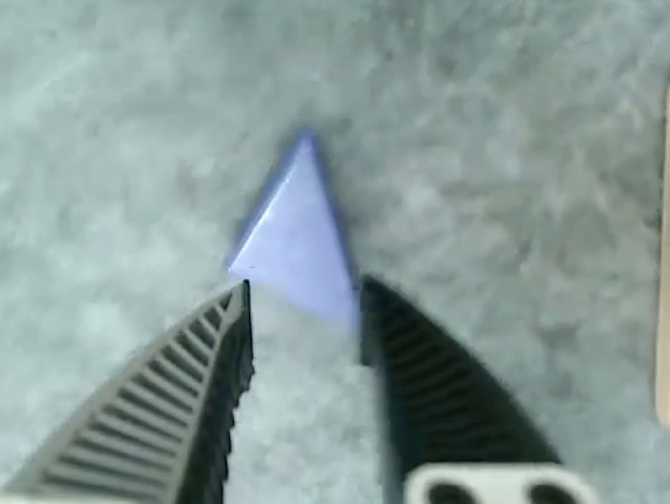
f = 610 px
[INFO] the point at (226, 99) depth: 153 mm
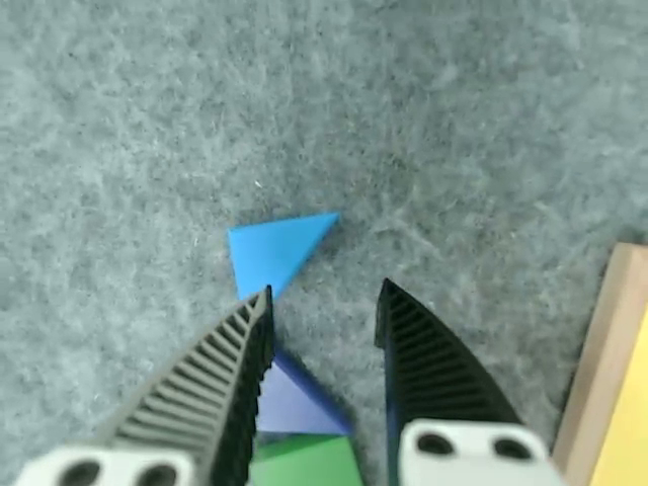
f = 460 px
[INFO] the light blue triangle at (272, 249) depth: 135 mm
